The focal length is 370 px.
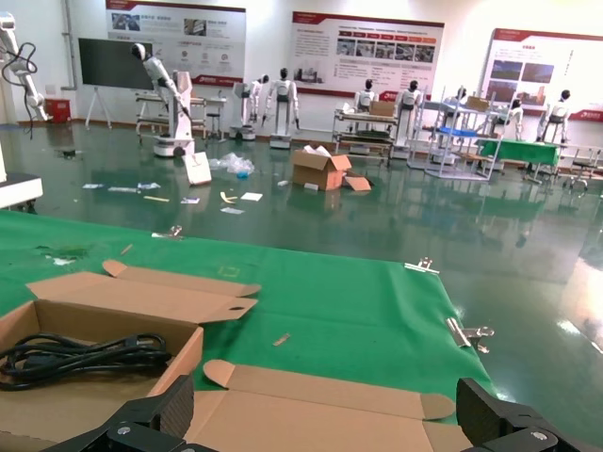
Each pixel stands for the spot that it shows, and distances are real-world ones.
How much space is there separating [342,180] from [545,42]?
13.364 feet

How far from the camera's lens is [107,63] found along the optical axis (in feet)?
21.88

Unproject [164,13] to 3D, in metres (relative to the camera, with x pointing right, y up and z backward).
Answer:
(-2.429, 3.756, -6.380)

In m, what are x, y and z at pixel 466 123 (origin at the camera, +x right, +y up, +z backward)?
(2.611, 1.675, -5.869)

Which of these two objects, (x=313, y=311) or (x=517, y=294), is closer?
(x=313, y=311)

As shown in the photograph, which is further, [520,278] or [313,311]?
[520,278]

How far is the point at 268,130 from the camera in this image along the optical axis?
689.3 cm

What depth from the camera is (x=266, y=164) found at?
18.654 ft

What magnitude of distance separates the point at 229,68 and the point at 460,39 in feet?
12.96

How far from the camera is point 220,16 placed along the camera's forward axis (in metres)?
6.31

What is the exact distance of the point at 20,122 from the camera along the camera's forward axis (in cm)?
654.5

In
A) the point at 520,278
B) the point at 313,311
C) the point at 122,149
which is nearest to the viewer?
the point at 313,311

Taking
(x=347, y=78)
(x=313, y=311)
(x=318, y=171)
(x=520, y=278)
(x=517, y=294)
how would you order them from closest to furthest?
(x=313, y=311), (x=517, y=294), (x=520, y=278), (x=318, y=171), (x=347, y=78)

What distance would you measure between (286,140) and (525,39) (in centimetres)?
418.3

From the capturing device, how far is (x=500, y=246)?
340.6 cm

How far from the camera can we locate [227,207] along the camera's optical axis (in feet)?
12.15

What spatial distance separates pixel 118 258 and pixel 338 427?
570mm

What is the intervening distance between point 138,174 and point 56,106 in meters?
3.92

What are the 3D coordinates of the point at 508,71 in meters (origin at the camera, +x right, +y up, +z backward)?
(3.348, 2.576, -5.973)

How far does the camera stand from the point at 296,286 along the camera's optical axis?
28.29 inches

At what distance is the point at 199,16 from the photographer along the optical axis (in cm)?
634.4

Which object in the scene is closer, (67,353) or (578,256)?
(67,353)

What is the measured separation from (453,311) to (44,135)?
747.8 centimetres
